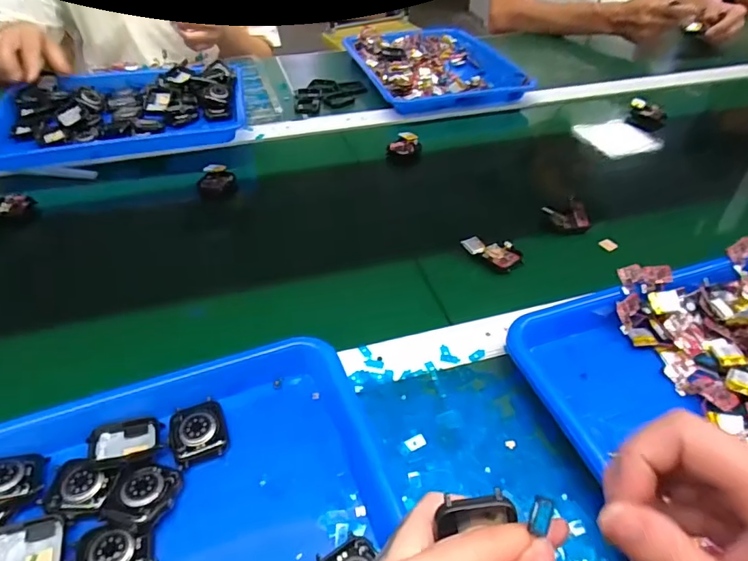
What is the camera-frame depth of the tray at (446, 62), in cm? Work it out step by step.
Edges: (344, 40), (533, 87)
Physical span across the view: about 34.6 cm
Span in pixels = sqrt((533 - 344)^2 + (87 - 40)^2) = 195 px
Focal length: about 490 px
Depth = focal length * physical span / span in pixels = 490 * 34.6 / 195 = 86.9 cm
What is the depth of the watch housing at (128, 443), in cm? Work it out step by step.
Edges: (88, 447), (160, 434)
Physical span across the view: about 5.0 cm
Span in pixels = sqrt((160 - 88)^2 + (447 - 434)^2) = 73 px
Depth = focal length * physical span / span in pixels = 490 * 5.0 / 73 = 33.6 cm
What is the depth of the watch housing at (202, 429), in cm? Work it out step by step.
Edges: (169, 444), (226, 425)
Physical span across the view: about 4.3 cm
Span in pixels = sqrt((226 - 169)^2 + (444 - 425)^2) = 60 px
Depth = focal length * physical span / span in pixels = 490 * 4.3 / 60 = 35.1 cm
